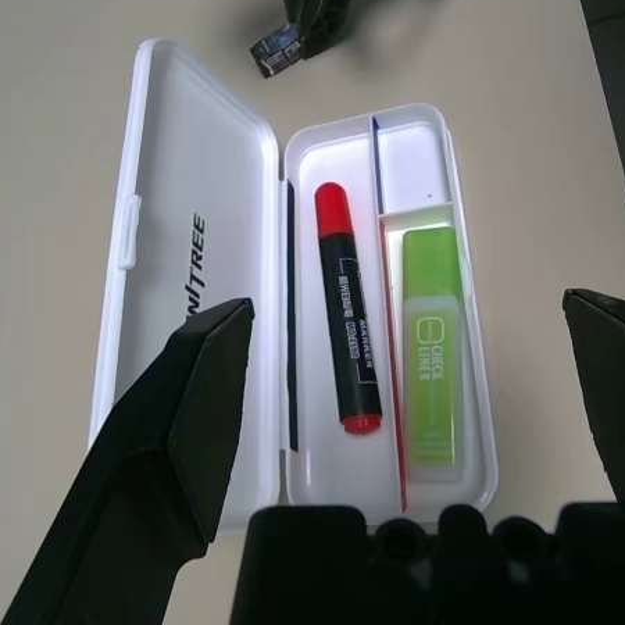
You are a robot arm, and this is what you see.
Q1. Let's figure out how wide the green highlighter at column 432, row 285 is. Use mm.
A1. About 24 millimetres.

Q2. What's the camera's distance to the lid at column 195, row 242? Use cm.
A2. About 22.5 centimetres.

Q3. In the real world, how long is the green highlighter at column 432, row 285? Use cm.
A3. About 11.0 centimetres.

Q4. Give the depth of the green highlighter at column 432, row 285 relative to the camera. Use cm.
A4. About 24.2 centimetres.

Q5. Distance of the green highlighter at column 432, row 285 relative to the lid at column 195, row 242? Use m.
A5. About 0.102 metres.

